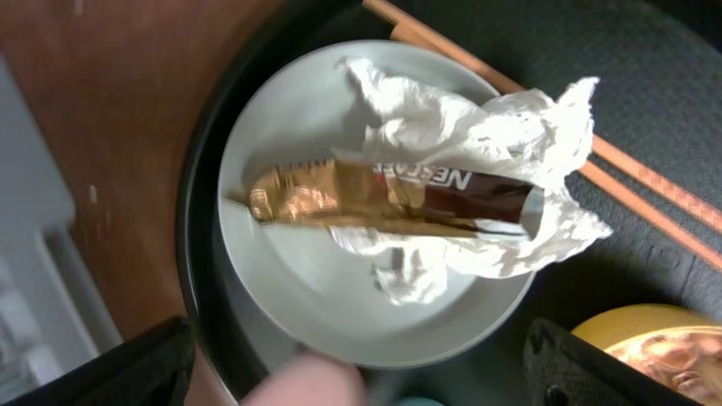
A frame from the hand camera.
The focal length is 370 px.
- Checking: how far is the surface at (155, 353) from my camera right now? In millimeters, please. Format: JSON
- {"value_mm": 78}
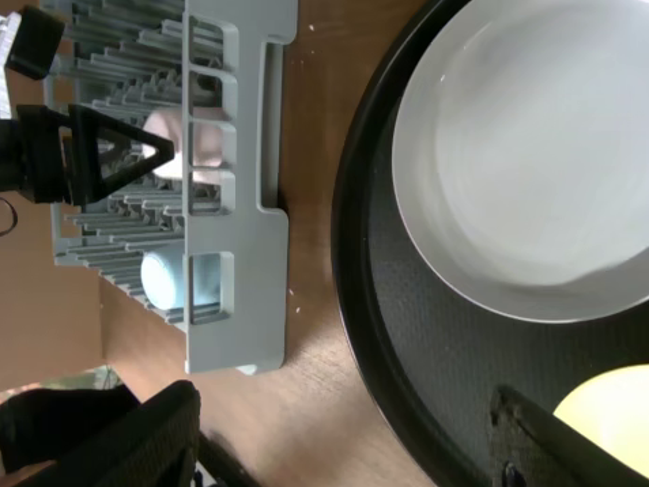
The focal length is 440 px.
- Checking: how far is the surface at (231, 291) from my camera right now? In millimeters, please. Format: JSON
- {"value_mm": 406}
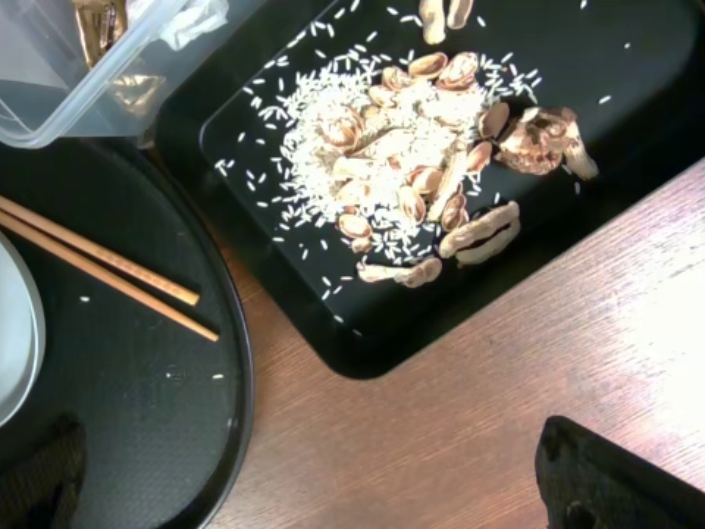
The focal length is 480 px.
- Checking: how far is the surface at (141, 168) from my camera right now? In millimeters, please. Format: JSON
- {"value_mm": 286}
